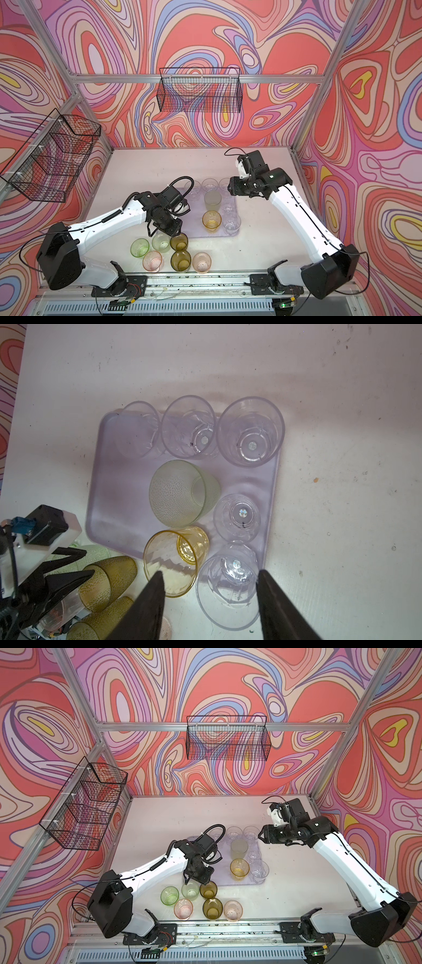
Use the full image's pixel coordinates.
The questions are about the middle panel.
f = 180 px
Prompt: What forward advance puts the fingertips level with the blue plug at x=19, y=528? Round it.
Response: around 10 cm

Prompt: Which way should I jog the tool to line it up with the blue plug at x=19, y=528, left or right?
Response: left

